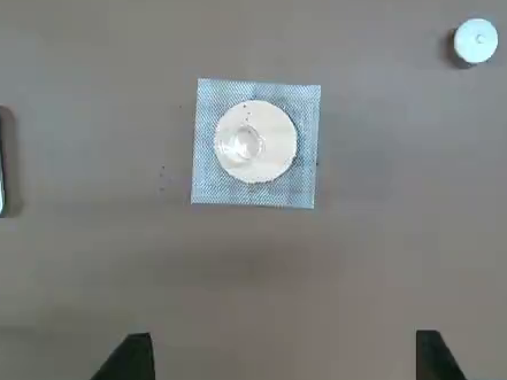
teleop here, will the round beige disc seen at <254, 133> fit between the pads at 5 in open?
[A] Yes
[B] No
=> A
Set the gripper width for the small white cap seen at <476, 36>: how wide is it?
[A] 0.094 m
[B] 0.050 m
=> B
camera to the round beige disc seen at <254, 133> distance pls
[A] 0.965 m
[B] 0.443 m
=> B
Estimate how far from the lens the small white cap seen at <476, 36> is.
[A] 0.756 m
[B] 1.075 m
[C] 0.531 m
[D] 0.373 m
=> C
